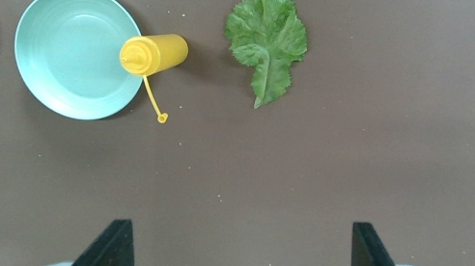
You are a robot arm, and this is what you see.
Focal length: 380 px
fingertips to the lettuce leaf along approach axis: 40 cm
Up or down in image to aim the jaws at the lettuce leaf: up
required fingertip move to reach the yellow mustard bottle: left by 12 cm, up by 8 cm, forward by 27 cm
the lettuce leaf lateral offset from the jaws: right by 1 cm
